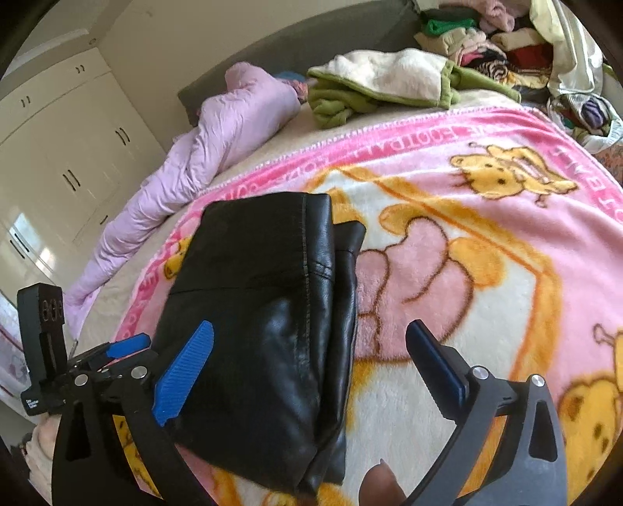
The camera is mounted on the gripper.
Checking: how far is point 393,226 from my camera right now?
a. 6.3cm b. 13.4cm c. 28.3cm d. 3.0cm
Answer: c. 28.3cm
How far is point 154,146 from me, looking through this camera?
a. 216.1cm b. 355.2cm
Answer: a. 216.1cm
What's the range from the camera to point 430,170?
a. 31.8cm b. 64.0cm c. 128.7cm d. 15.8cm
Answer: a. 31.8cm
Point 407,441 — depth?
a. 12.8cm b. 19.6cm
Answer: a. 12.8cm
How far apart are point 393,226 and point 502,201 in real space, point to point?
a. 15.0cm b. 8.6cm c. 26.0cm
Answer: a. 15.0cm
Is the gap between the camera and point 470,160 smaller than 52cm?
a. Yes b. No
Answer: a. Yes
